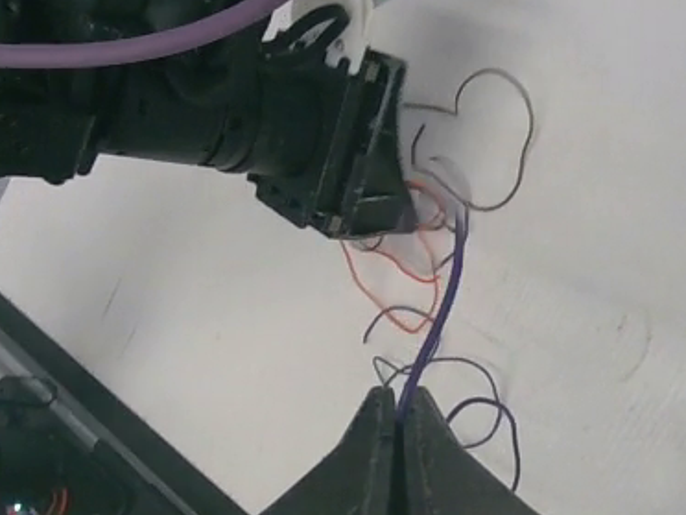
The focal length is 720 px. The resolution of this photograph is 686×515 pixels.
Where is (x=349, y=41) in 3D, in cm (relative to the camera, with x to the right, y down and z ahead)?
(0.4, -10.6, 36.6)

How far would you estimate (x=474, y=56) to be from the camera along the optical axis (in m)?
0.491

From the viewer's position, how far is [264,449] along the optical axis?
502mm

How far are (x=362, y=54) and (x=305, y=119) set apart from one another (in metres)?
0.043

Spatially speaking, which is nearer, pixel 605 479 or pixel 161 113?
pixel 161 113

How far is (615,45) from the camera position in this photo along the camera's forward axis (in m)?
0.439

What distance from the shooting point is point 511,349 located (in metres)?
0.425

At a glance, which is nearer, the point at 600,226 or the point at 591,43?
the point at 600,226

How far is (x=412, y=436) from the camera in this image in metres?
0.111

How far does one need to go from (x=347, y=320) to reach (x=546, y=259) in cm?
14.2

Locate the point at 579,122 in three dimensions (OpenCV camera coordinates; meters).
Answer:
(0.146, -0.083, 0.439)

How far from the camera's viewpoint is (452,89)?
494mm

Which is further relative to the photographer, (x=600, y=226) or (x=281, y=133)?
(x=600, y=226)

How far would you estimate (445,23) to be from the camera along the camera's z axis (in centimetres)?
51.0

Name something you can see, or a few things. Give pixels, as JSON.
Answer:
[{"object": "bluish wire", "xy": [445, 307]}]

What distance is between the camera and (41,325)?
66.4cm

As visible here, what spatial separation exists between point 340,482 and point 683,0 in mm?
429

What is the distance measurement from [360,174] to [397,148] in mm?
41
